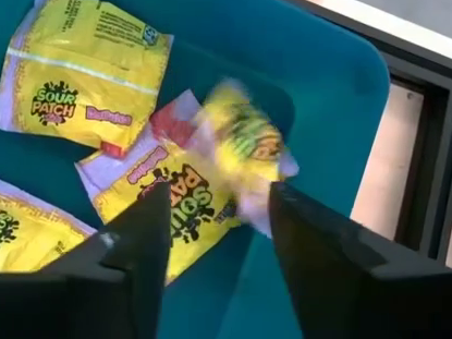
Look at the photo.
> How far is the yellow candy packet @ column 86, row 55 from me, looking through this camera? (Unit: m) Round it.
0.18 m.
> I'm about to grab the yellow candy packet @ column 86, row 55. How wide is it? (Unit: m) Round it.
0.08 m.
